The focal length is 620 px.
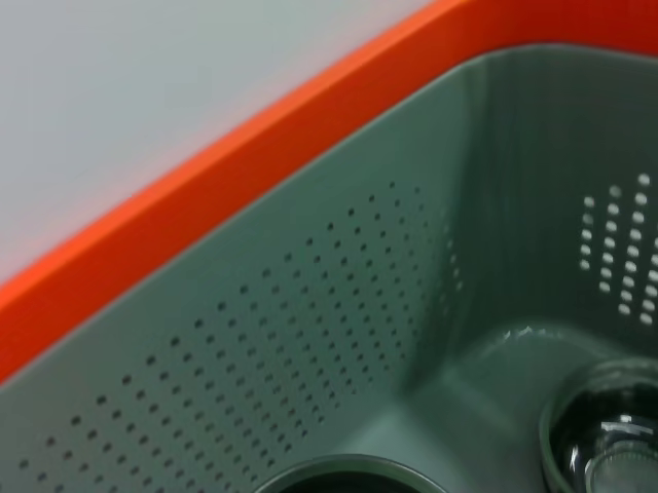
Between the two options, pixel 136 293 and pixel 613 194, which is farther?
pixel 613 194

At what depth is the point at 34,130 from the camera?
166mm

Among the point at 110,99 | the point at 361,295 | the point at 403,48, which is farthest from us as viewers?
the point at 361,295

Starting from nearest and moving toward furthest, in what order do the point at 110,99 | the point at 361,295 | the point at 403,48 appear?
the point at 110,99
the point at 403,48
the point at 361,295

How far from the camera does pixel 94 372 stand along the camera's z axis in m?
0.209

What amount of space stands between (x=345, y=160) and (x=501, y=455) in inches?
6.66

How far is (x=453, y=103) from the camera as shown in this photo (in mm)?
238

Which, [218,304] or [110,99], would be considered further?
[218,304]

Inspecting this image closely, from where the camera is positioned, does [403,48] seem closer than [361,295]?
Yes

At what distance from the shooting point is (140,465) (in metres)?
0.242

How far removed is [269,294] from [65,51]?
111 mm

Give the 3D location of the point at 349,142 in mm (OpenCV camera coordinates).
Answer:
(9, -38, 221)

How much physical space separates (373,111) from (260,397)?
0.128 metres

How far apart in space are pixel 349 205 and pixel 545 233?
4.04 inches

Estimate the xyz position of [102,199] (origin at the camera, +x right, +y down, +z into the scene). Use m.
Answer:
(-0.066, -0.015, 0.189)

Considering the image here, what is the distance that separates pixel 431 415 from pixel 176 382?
0.485ft

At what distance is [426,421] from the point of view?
0.322m

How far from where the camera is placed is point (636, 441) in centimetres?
27.9

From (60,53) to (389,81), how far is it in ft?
0.351

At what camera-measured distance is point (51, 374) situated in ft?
0.654

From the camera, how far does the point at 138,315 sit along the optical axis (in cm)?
20.7

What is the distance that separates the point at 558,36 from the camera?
219 mm

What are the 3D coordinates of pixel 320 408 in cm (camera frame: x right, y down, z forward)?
(-0.1, 7.4, 29.4)
